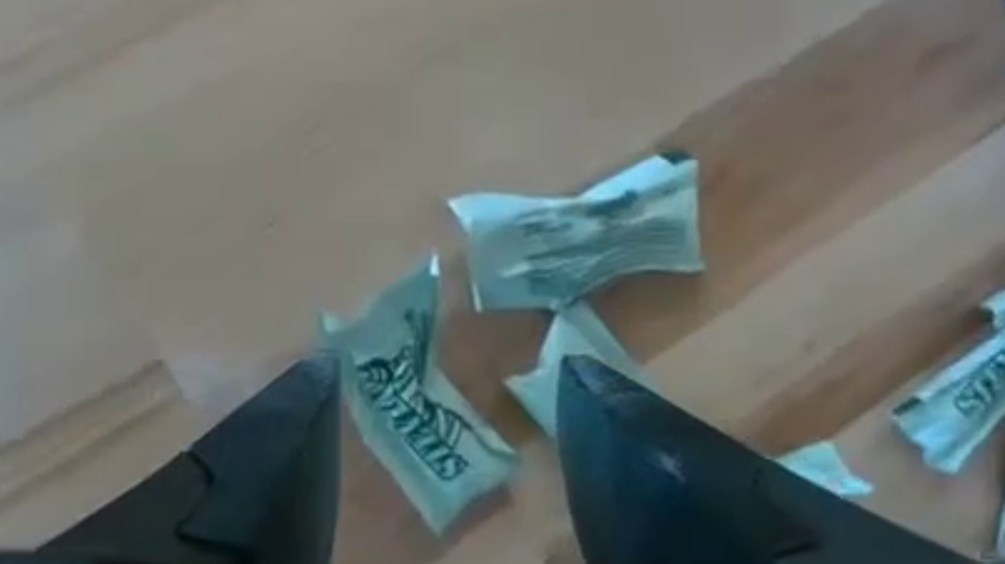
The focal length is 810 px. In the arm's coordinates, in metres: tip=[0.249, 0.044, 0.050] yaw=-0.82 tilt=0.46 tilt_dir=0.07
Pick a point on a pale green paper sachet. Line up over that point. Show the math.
Pale green paper sachet: pixel (435, 440)
Spot straight below the gripper: (352, 353)
Gap right in the image: about 0.017 m
Gap up in the image: about -0.019 m
Image right, in the arm's axes = (cos(yaw), sin(yaw)) = (cos(-0.82), sin(-0.82)) = (0.682, -0.731)
Image up, in the arm's axes = (-sin(yaw), cos(yaw)) = (0.731, 0.682)
Move = gap right * image right + gap up * image up = 0.017 * (0.682, -0.731) + (-0.019) * (0.731, 0.682) = (-0.002, -0.025) m
New position = tip + move = (0.249, 0.044) + (-0.002, -0.025) = (0.247, 0.019) m
Length of the move = sqrt((-0.002)^2 + (-0.025)^2) = 0.025 m
Lined up already (within 0.02 m)? 0.025 >= 0.02, so no
